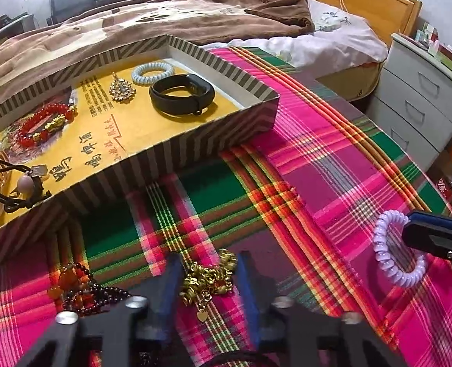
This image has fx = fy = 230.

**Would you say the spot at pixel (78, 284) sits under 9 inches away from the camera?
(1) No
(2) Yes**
(2)

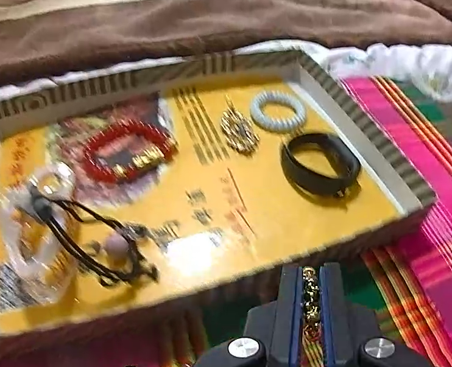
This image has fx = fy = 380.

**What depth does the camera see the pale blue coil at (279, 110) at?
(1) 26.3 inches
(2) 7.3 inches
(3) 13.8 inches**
(3)

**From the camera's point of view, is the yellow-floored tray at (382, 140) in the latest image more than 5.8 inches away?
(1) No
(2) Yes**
(2)

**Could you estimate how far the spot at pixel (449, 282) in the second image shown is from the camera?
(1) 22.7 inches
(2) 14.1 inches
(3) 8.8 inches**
(3)

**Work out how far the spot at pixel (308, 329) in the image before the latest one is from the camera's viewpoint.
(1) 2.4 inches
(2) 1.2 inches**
(1)

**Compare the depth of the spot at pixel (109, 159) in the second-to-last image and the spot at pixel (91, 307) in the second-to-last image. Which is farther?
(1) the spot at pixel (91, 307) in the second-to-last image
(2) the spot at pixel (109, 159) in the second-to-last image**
(2)

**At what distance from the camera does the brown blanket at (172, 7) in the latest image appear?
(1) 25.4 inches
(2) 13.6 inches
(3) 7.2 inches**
(1)

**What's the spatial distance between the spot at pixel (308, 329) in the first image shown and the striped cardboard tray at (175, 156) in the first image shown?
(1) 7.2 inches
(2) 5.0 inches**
(2)

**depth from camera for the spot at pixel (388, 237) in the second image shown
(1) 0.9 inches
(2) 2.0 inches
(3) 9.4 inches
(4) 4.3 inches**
(3)

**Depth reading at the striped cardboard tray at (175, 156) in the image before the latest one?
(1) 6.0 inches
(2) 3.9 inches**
(1)

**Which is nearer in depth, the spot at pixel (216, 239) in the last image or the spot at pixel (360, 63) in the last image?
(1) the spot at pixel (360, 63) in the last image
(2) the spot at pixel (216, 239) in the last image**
(2)

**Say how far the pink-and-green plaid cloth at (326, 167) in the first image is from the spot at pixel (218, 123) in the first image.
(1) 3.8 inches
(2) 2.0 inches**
(1)

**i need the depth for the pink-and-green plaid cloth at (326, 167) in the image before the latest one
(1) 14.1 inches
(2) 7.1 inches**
(2)

